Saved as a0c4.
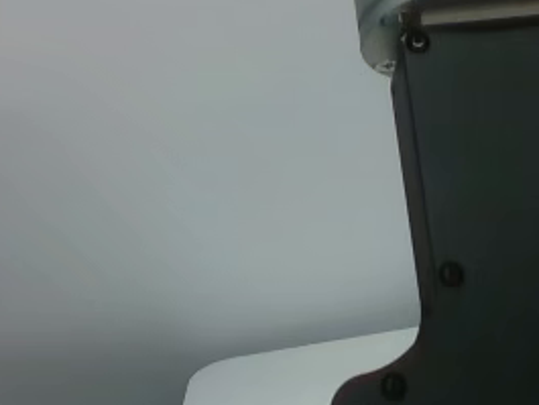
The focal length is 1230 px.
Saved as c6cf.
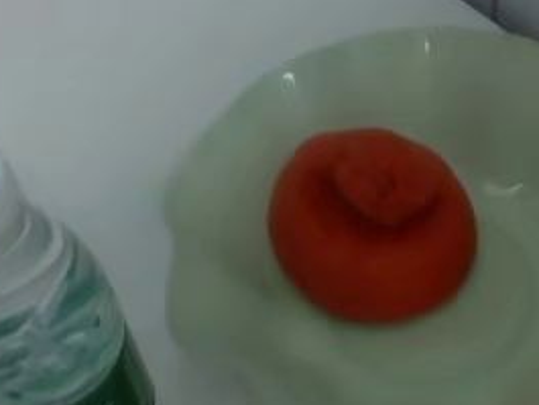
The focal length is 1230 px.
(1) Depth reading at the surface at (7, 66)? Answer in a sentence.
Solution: It's roughly 26.2 inches from the lens.
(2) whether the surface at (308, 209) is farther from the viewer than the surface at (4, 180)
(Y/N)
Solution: Y.
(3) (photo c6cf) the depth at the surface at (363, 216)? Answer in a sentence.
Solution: It's 20.1 inches away.
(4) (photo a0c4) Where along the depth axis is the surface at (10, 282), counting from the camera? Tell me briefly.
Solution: Maybe 32.6 inches.
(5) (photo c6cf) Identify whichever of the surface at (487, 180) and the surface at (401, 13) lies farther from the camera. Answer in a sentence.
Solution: That's the surface at (401, 13).
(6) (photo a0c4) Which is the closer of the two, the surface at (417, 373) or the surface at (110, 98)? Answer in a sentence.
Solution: The surface at (417, 373) sits closer.
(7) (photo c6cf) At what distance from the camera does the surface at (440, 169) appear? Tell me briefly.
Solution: Looks like 20.3 inches.
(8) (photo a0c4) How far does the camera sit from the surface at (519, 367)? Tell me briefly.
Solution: Around 9.5 inches.
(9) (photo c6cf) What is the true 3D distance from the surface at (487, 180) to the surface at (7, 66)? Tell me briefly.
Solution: approx 10.5 inches
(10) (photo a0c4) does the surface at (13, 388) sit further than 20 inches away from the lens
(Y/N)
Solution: Y.
